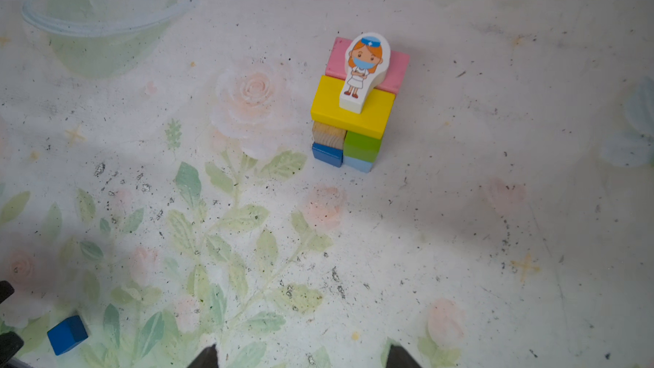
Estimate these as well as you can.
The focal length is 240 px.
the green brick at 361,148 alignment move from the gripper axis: right 5.2 cm / up 4.6 cm
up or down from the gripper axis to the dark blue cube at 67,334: down
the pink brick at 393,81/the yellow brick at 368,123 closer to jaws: yellow brick
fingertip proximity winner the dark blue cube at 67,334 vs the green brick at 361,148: green brick
